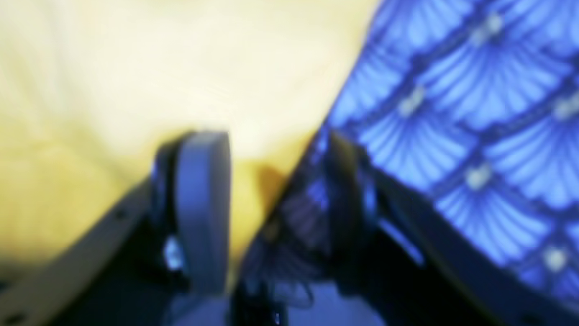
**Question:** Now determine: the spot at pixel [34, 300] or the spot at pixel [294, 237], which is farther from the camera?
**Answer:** the spot at pixel [294, 237]

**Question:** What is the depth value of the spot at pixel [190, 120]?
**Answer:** 0.126m

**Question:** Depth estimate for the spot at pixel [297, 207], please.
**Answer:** 0.124m

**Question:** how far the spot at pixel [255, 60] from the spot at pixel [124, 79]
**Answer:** 0.044m

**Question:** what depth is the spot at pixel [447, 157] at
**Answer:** 0.124m

